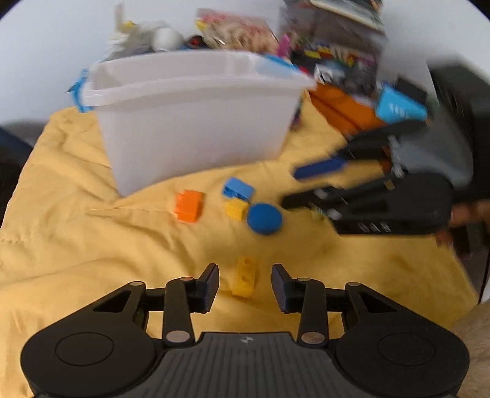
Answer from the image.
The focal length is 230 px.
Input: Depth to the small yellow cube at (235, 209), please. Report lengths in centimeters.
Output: 23.6
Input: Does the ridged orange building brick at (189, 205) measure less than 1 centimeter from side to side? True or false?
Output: false
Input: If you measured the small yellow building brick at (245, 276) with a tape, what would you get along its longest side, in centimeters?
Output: 3.6
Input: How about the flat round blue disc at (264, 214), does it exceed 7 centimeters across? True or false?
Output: false
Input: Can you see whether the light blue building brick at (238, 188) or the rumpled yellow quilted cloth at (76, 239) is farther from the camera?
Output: light blue building brick
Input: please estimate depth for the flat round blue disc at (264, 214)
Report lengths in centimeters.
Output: 24.1
